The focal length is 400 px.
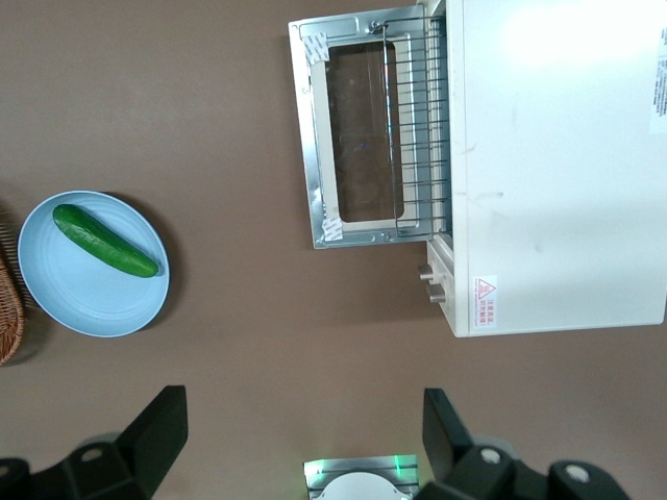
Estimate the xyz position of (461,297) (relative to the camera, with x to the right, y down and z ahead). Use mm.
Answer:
(119, 45, 389)

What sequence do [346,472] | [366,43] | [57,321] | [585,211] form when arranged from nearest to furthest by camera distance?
[585,211]
[366,43]
[57,321]
[346,472]

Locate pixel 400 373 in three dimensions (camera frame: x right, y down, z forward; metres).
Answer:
(0.101, 0.198, 0.646)

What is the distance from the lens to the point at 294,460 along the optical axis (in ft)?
2.291

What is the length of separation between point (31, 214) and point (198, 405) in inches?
15.29

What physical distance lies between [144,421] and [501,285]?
0.345 meters

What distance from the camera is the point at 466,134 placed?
13.75 inches

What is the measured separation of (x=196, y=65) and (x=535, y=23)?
412mm

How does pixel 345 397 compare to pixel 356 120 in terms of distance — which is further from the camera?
pixel 345 397

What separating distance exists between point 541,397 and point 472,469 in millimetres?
663

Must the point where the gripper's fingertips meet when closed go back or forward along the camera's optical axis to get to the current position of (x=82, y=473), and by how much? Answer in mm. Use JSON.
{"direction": "back", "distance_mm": 68}

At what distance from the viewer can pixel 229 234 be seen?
0.594 metres

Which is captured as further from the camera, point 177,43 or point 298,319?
point 298,319

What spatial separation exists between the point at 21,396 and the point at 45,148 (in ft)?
1.406

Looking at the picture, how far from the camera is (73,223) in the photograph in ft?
1.836

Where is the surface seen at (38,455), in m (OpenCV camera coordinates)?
(-0.535, 0.367, 0.711)

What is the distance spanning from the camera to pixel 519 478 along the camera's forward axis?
91 mm

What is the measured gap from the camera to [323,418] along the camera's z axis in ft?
2.208

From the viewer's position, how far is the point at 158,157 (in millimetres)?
566

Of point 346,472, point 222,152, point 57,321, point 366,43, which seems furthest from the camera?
point 346,472

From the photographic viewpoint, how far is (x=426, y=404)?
132 mm

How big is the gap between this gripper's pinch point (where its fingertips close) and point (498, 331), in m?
0.297

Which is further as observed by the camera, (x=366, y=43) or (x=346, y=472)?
(x=346, y=472)

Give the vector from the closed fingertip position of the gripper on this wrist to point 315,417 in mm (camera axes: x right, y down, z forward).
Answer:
(-29, 227, 518)

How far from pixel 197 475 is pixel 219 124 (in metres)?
0.606

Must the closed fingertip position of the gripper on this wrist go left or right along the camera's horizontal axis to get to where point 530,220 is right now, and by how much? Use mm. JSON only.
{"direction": "right", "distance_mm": 186}

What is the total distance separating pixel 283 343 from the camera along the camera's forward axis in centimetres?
63.8
